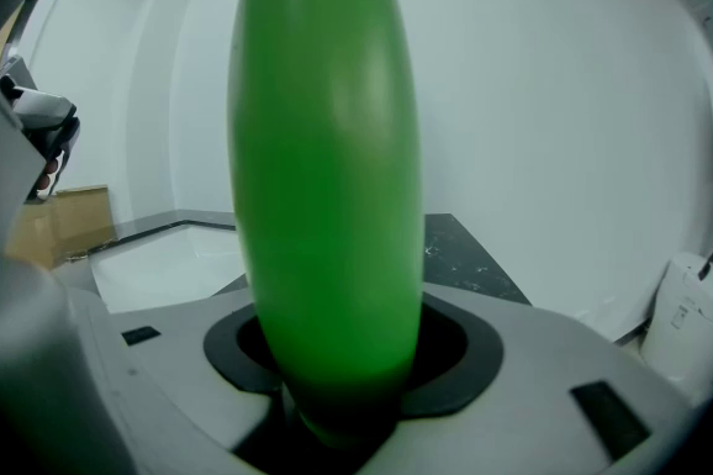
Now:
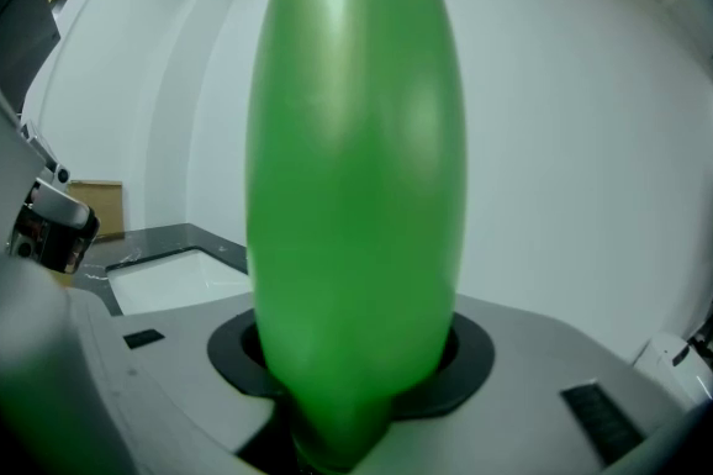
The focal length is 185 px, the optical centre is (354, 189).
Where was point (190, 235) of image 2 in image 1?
[179, 215]
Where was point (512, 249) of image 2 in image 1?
[519, 151]
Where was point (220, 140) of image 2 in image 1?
[196, 110]
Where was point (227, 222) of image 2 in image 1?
[214, 192]
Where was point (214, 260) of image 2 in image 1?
[203, 230]
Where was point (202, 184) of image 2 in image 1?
[185, 162]
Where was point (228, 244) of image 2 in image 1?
[217, 214]
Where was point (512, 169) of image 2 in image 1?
[499, 70]
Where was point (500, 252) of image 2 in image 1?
[507, 155]
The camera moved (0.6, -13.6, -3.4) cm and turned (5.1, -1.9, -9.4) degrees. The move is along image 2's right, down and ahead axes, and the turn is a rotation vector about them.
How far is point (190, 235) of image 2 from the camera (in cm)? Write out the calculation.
Match in image 1: (179, 215)
Lens distortion: too large to triangulate
Depth: about 55.1 cm
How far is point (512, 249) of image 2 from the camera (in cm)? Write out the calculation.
Match in image 1: (519, 151)
Lens distortion: too large to triangulate
Depth: about 35.0 cm
